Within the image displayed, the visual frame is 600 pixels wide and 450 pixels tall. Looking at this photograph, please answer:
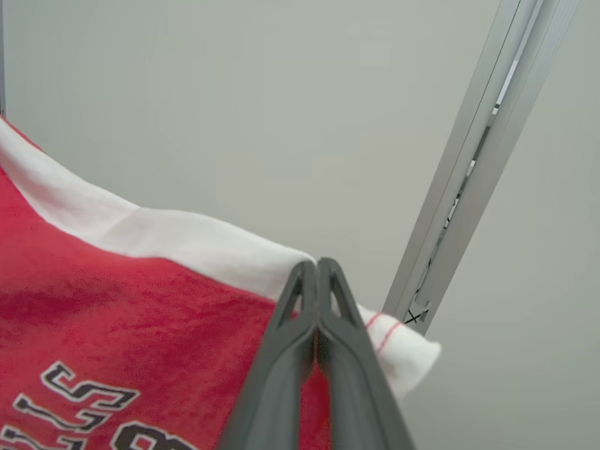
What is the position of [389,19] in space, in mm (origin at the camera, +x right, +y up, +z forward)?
(111, 255, 440)

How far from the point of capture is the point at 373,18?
447 millimetres

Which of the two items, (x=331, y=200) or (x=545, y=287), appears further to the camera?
(x=331, y=200)

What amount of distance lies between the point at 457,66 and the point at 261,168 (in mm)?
307

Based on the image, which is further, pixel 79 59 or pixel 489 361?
pixel 79 59

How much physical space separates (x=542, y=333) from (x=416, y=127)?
298 millimetres

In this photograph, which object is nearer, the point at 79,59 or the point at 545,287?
the point at 545,287

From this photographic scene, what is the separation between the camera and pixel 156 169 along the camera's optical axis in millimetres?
669

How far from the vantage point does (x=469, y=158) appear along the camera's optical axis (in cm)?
44.3

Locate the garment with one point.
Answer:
(21, 275)

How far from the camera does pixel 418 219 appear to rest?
1.604ft

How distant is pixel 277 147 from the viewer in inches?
21.76

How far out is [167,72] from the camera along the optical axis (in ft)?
1.99

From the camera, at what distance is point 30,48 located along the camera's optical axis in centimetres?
73.7

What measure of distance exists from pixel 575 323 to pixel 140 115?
0.72 metres

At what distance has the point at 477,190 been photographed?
0.45 m

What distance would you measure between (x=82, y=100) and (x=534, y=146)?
77.0 cm

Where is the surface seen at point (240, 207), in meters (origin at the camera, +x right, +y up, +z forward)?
(-0.098, 0.030, 0.608)
